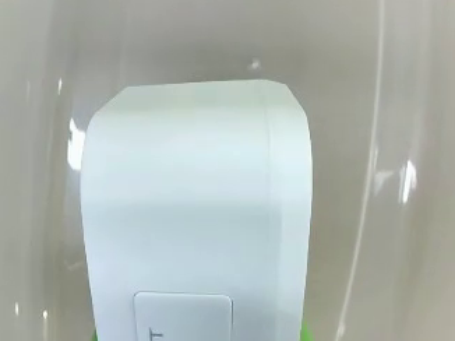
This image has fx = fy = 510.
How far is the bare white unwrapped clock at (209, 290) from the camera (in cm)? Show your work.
Real size ≈ 4.2 cm
Endpoints: (91, 290), (303, 290)
Size in pixels = 303 − 91 = 212 px
Distance from the camera = focal length × real size / size in pixels = 510 × 4.2 / 212 = 10.1 cm
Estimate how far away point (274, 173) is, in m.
0.087
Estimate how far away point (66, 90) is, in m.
0.216
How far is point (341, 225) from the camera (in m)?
0.222
